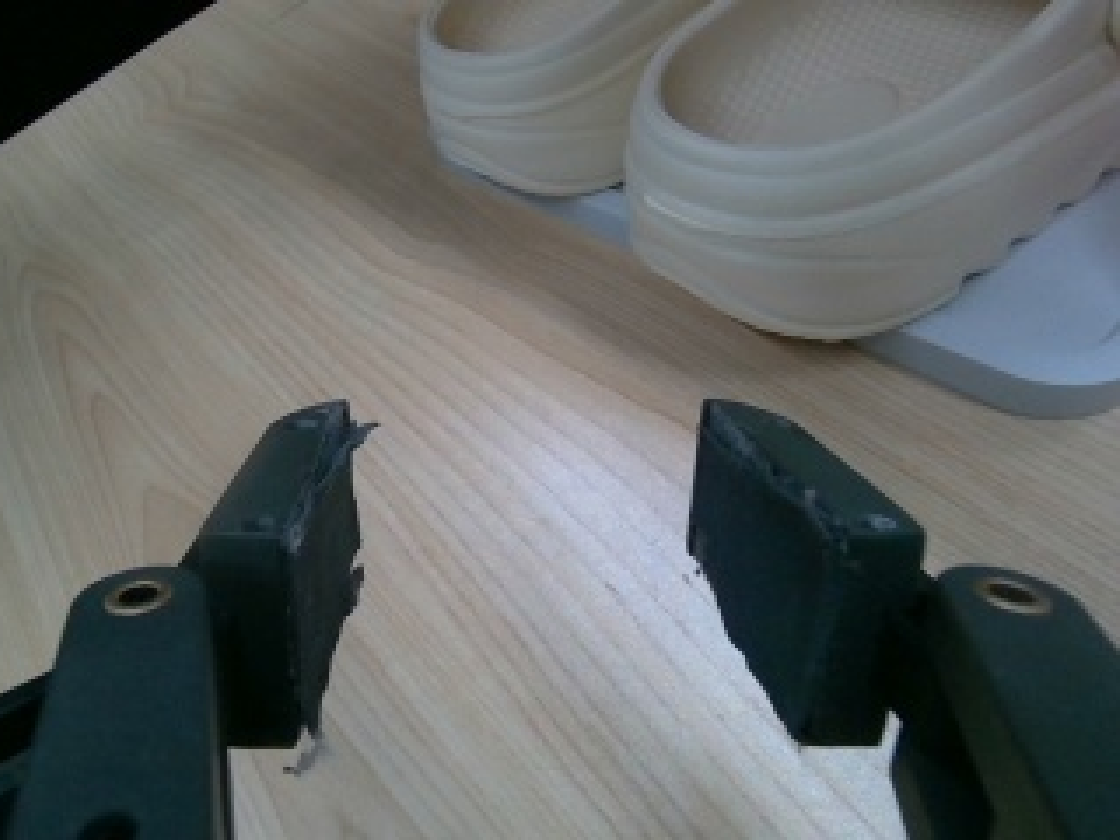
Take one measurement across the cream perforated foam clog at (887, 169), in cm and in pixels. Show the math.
Actual size ~ 11.5 cm
Edges: (628, 169), (1107, 169)
Size in the image = 1107 - 628 = 479 px
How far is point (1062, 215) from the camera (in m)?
0.190
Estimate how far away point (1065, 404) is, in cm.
16.8
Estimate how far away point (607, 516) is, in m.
0.192
